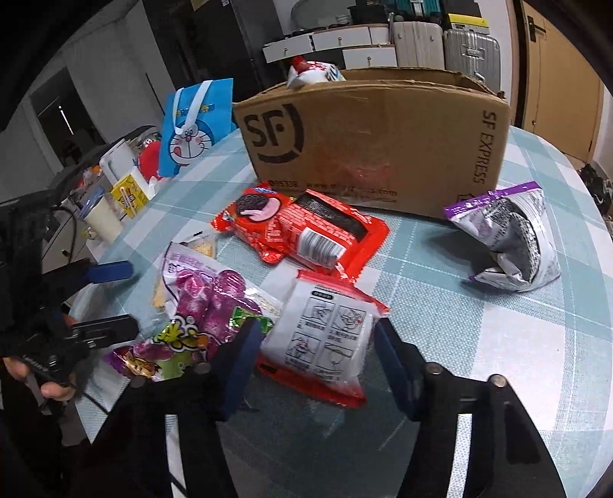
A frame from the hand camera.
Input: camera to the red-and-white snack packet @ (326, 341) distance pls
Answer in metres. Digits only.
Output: 0.118
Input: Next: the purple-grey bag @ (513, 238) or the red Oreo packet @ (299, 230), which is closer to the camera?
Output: purple-grey bag
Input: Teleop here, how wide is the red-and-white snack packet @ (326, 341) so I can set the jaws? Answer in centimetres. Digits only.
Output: 5.2
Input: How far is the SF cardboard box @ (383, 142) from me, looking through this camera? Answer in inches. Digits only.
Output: 5.8
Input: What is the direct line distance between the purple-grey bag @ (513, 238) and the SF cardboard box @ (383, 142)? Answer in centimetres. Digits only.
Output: 11.0
